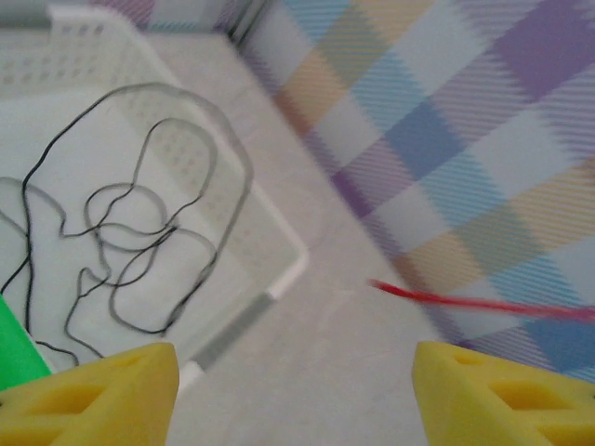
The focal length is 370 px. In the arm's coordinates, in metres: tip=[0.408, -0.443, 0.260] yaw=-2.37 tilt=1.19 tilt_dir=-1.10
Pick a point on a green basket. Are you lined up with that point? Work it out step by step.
Green basket: pixel (23, 364)
Spot straight below the gripper: (94, 444)
Gap right in the picture ≈ -0.057 m
Gap up in the picture ≈ 0.022 m
Picture right, in the arm's axes = (cos(yaw), sin(yaw)) = (cos(-2.37), sin(-2.37)) = (-0.717, -0.697)
Picture up, in the arm's axes = (-sin(yaw), cos(yaw)) = (0.697, -0.717)
Move = gap right * picture right + gap up * picture up = -0.057 * (-0.717, -0.697) + 0.022 * (0.697, -0.717) = (0.056, 0.024) m
Target = tip + move = (0.408, -0.443) + (0.056, 0.024) = (0.464, -0.419) m
Distance to move = sqrt(0.056^2 + 0.024^2) = 0.061 m
Lined up (within 0.02 m)? 0.061 >= 0.02, so no
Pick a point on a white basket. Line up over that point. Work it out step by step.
White basket: pixel (59, 70)
Spot straight below the gripper: (94, 444)
Gap right in the picture ≈ -0.123 m
Gap up in the picture ≈ 0.288 m
Picture right, in the arm's axes = (cos(yaw), sin(yaw)) = (cos(-2.37), sin(-2.37)) = (-0.717, -0.697)
Picture up, in the arm's axes = (-sin(yaw), cos(yaw)) = (0.697, -0.717)
Move = gap right * picture right + gap up * picture up = -0.123 * (-0.717, -0.697) + 0.288 * (0.697, -0.717) = (0.289, -0.121) m
Target = tip + move = (0.408, -0.443) + (0.289, -0.121) = (0.697, -0.564) m
Distance to move = sqrt(0.289^2 + (-0.121)^2) = 0.313 m
Lined up before the move (within 0.02 m)? 0.313 >= 0.02, so no
